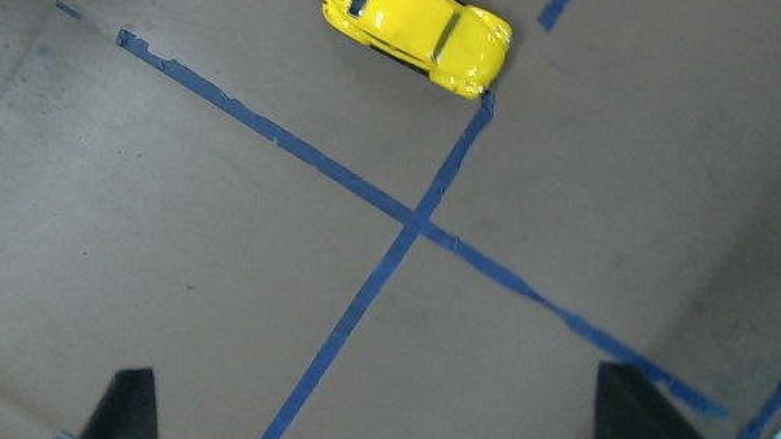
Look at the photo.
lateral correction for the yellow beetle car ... right
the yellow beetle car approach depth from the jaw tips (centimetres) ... 23
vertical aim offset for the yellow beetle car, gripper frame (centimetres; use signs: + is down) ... -10
